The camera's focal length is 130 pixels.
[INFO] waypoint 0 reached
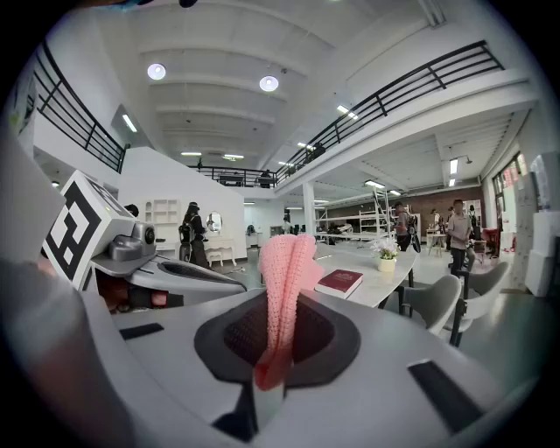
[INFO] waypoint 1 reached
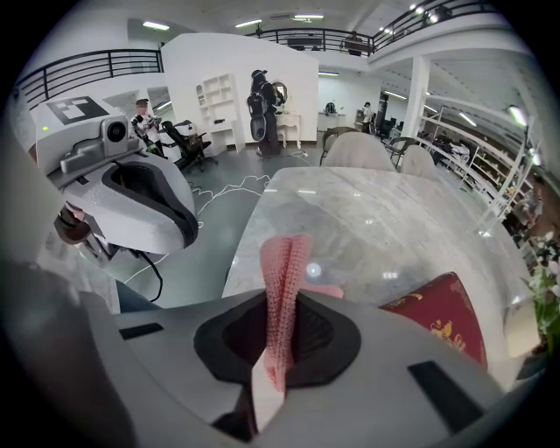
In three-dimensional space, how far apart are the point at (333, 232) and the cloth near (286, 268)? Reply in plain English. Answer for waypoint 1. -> Best guess: 0.5 feet.
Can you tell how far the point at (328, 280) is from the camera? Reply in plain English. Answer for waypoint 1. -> I'd say 0.5 feet.
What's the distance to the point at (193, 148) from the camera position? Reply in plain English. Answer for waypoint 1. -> It's about 6.8 feet away.
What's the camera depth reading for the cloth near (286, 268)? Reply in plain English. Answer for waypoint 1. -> 0.3 feet.
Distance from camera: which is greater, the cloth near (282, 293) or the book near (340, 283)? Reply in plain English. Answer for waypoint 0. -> The book is deeper.
